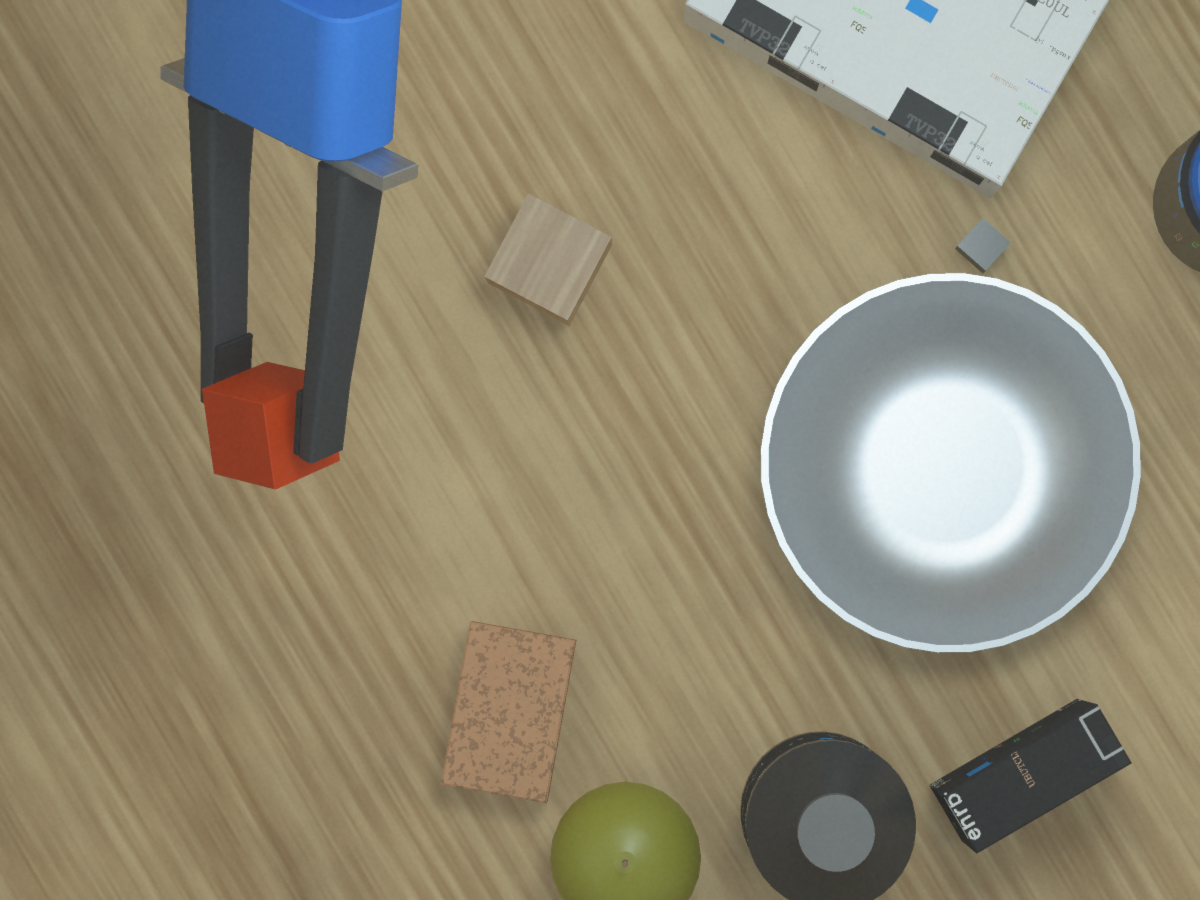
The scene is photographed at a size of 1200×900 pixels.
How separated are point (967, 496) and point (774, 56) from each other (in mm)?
207

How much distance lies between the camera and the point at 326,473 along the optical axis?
1775mm

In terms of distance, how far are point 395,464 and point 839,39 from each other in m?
0.264

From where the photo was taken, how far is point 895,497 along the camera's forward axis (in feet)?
5.798

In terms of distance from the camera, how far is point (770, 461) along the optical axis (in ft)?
5.705

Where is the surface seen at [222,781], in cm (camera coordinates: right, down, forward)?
(-16.2, 14.2, 177.1)

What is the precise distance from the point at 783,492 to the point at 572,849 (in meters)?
0.175

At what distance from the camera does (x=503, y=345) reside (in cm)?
177.6

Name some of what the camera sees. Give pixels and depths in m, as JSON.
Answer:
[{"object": "bottle", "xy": [827, 819], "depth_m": 1.614}]

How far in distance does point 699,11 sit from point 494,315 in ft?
0.530

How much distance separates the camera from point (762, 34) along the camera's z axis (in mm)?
1720

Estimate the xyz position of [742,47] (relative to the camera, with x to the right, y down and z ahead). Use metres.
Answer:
(0.060, -0.171, 1.752)

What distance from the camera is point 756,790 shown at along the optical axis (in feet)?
5.446

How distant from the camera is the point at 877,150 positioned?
1.776 meters

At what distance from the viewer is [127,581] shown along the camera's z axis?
177.4 centimetres

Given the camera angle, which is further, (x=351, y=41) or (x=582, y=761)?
(x=582, y=761)

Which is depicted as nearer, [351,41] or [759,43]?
[351,41]
